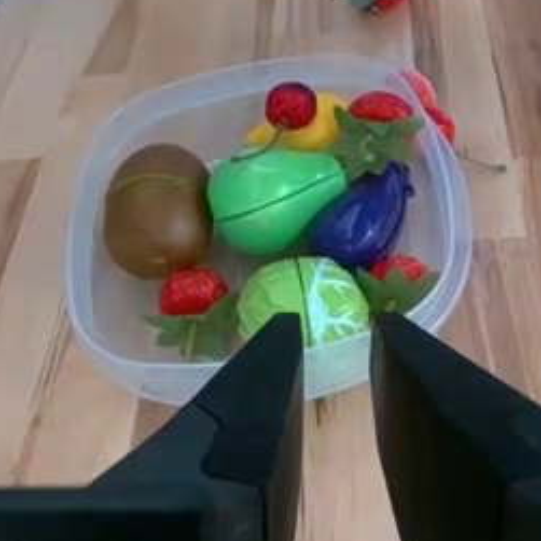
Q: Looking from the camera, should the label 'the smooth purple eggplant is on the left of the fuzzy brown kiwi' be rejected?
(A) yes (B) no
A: (A)
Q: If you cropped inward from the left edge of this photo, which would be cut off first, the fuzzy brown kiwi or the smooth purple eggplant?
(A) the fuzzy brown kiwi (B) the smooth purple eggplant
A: (A)
